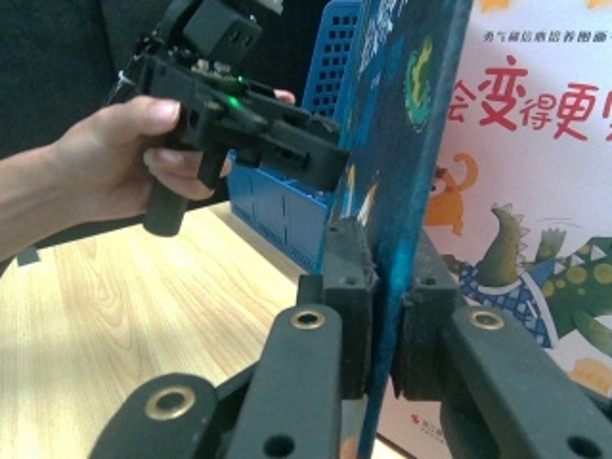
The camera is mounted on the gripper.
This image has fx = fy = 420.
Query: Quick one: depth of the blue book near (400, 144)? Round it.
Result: The blue book near (400, 144) appears at a camera distance of 9 centimetres.
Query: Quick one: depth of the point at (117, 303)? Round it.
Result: The point at (117, 303) appears at a camera distance of 42 centimetres.
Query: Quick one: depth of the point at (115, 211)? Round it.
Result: The point at (115, 211) appears at a camera distance of 28 centimetres.
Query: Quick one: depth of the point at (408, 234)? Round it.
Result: The point at (408, 234) appears at a camera distance of 8 centimetres.
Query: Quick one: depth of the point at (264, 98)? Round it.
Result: The point at (264, 98) appears at a camera distance of 27 centimetres.
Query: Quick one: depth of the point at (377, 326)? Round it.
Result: The point at (377, 326) appears at a camera distance of 8 centimetres.
